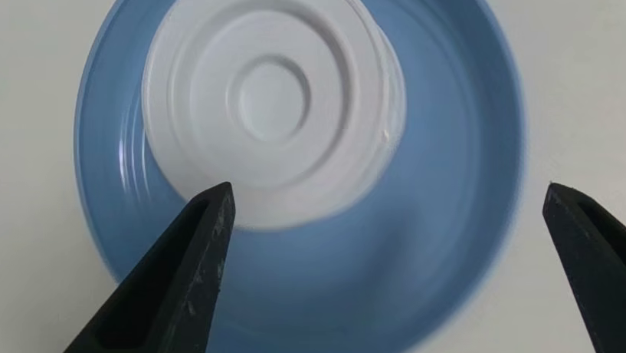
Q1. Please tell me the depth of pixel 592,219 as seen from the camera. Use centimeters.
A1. 10.2 centimeters

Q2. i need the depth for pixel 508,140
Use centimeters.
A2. 19.7 centimeters

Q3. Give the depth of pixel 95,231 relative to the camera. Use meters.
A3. 0.245 meters

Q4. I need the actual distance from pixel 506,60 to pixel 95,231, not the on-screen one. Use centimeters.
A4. 20.2 centimeters

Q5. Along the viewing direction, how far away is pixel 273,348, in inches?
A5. 8.8 inches

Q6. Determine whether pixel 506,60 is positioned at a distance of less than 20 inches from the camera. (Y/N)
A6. Y

